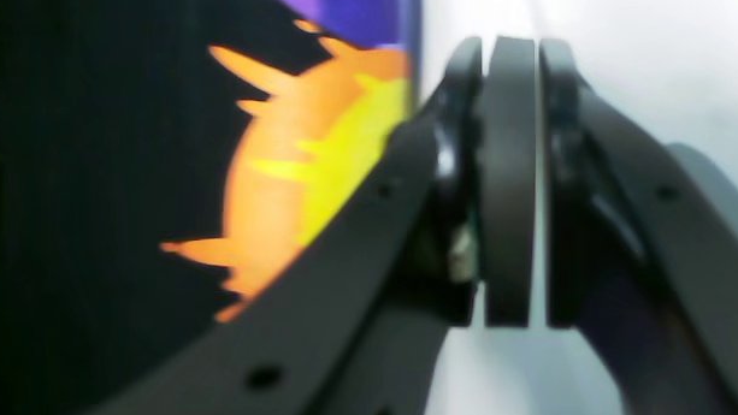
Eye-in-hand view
The point at 594,379 farther than the point at 683,30 by?
[A] 28 mm
[B] 41 mm
A
Give me the depth of the point at 387,193.
[A] 57 mm
[B] 87 mm
B
Where along the depth axis is the point at 237,350, counting from the camera?
[A] 115 mm
[B] 40 mm
[C] 68 mm
[D] 195 mm
C
Work out how far the point at 328,140 is from the camera's viewpoint.
[A] 127 mm
[B] 203 mm
B
The point at 631,219 to the point at 387,193, how far?
[A] 31 mm
[B] 20 mm
[C] 48 mm
A
